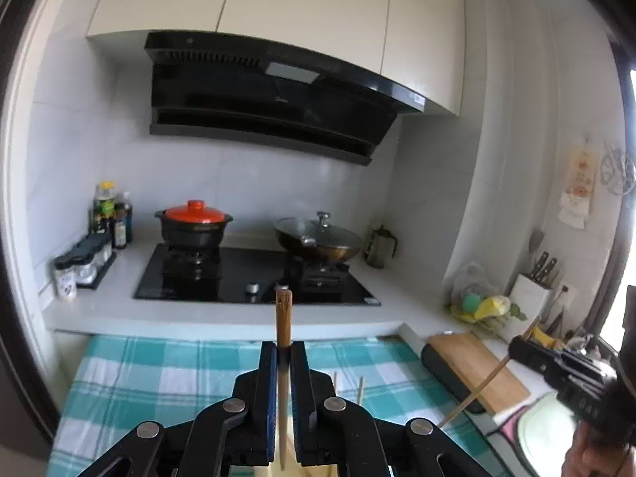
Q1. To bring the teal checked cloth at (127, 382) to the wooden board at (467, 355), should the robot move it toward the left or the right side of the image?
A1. Right.

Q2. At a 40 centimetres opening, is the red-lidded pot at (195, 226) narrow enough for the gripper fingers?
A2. Yes.

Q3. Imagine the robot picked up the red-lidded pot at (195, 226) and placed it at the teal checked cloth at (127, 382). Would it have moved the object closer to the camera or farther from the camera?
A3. Closer.

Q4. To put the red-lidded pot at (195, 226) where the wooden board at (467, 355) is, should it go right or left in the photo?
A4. Right.

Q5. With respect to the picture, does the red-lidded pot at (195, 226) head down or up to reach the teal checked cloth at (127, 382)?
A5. Down.

